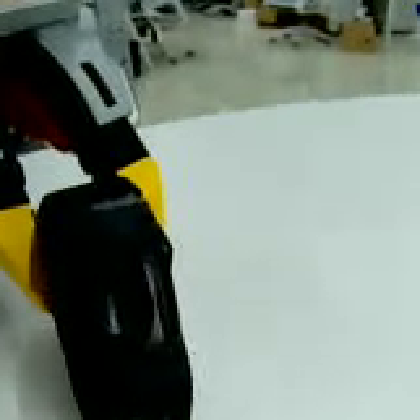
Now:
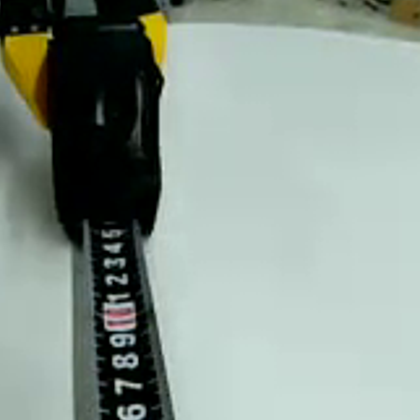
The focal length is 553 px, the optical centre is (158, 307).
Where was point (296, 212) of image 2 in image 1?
[329, 349]
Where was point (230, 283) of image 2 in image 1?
out of view
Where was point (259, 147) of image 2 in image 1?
[272, 270]
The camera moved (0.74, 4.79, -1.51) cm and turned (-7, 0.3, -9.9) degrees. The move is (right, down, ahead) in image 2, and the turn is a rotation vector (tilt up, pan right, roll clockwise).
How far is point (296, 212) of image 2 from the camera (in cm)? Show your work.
Same point in image 1: (329, 349)
Lens distortion: too large to triangulate
Depth ≈ 25.7 cm
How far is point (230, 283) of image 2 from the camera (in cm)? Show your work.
Same point in image 1: out of view, so can't triangulate
Depth ≈ 21.8 cm
